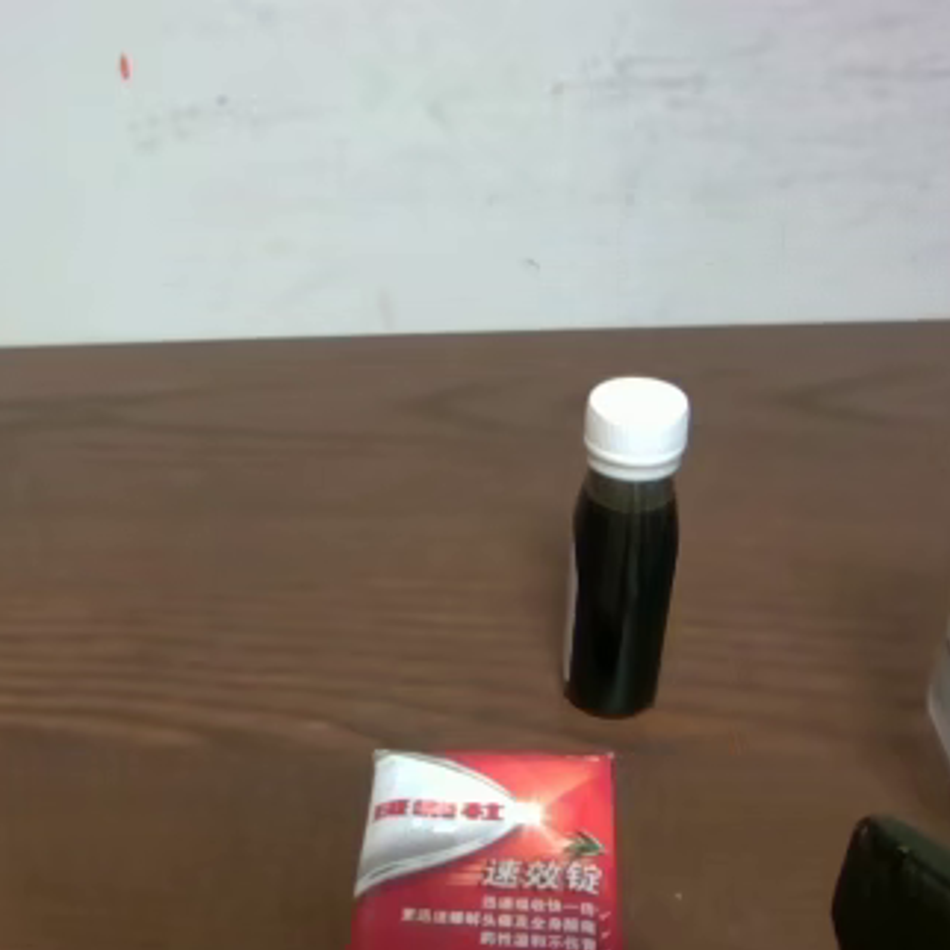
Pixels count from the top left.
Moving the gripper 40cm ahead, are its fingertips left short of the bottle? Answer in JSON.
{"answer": false}
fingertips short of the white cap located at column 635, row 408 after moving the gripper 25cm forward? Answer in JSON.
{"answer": false}
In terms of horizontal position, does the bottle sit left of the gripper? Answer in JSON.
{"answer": false}
